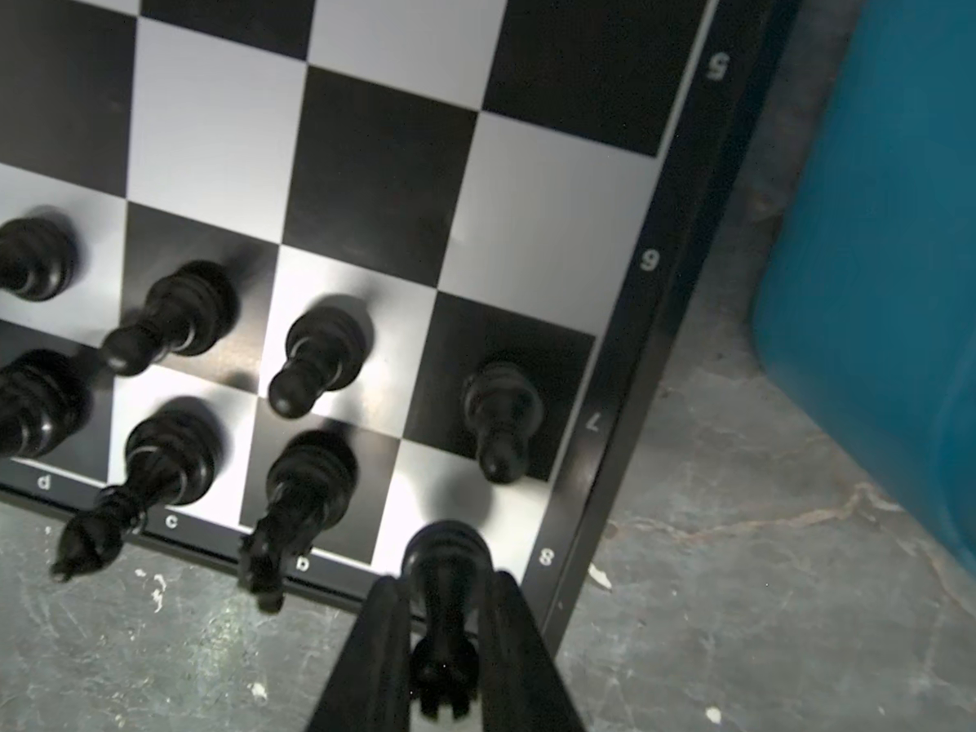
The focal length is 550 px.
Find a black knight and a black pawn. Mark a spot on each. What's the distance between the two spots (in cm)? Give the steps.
Black knight: pixel (302, 486), depth ≈ 10.9 cm
Black pawn: pixel (502, 410), depth ≈ 9.8 cm
Gap across the image ≈ 4.2 cm
Depth gap = 10.9 - 9.8 = 1.1 cm
Total distance = √(gap across the image² + depth gap²) = √(4.2² + 1.1²) = 4.3 cm
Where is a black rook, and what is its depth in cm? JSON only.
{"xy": [443, 655], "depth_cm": 8.2}
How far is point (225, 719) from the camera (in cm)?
16.4
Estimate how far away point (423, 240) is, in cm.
10.3
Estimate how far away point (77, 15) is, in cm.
9.9
